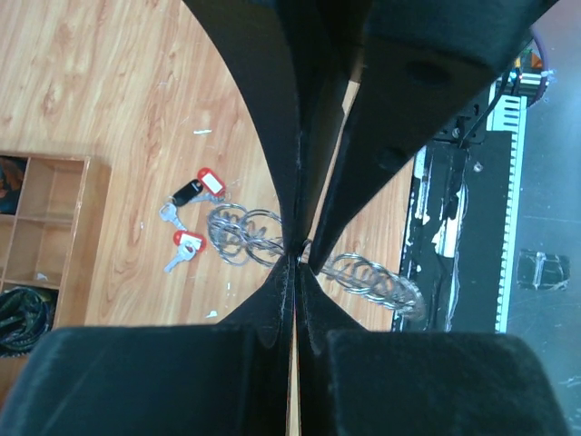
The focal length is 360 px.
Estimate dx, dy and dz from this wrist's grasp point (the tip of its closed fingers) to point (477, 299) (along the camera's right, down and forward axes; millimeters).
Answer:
(220, 76, 275)

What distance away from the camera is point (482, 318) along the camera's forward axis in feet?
1.38

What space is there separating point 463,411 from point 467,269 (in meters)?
0.45

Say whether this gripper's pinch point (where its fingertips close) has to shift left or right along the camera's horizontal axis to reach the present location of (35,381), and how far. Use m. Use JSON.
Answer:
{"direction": "left", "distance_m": 0.022}

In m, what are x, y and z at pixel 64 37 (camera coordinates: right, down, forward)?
(-0.369, -0.292, 0.559)

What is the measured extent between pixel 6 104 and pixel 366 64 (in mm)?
696

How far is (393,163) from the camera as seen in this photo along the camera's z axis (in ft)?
0.29

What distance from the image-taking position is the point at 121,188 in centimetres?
50.5

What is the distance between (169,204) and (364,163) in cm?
44.4

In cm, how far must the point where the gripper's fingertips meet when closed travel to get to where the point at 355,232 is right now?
31.7

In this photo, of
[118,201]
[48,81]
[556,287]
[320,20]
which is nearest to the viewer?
[320,20]

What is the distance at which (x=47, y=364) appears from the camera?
0.105 ft

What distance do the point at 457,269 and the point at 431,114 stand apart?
414mm

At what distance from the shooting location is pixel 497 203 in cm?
43.9

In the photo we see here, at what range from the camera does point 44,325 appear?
42.9 centimetres

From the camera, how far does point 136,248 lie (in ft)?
1.60

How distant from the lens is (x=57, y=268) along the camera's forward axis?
49.4cm

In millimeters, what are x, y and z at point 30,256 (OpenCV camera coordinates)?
(-370, 49, 487)

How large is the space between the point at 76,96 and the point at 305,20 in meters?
0.60

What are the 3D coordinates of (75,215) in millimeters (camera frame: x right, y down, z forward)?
(-285, -7, 455)

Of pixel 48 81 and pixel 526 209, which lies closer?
pixel 526 209

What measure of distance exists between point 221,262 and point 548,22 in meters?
0.54

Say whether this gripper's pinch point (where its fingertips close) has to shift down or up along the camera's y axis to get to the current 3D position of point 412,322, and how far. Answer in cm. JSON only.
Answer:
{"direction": "down", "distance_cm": 10.6}

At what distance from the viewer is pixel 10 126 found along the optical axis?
0.54 meters

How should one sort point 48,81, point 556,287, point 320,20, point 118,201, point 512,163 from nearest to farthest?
point 320,20 → point 556,287 → point 512,163 → point 118,201 → point 48,81

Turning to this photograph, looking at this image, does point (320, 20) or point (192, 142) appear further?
point (192, 142)

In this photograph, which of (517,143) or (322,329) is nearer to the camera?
(322,329)
